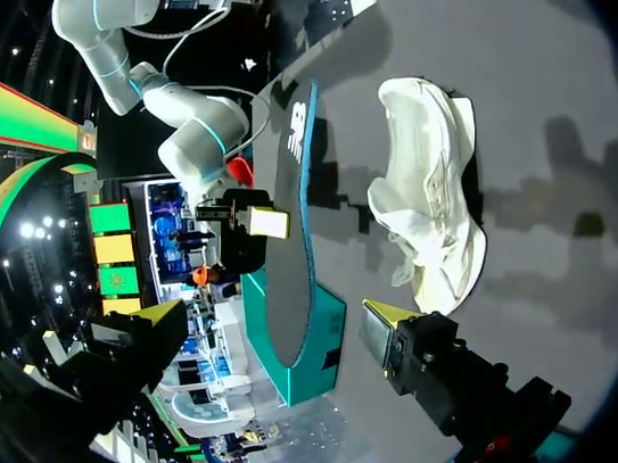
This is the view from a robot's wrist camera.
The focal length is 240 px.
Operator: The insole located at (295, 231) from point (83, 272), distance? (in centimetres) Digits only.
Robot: 785.6
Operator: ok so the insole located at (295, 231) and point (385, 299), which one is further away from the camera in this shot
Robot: point (385, 299)
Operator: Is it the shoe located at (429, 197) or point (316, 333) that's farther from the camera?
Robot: point (316, 333)
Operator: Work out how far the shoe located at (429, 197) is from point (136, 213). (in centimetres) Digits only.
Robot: 729.7
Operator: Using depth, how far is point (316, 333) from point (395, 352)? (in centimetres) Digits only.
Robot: 44.9
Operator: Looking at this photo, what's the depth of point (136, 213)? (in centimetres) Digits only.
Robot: 553.2
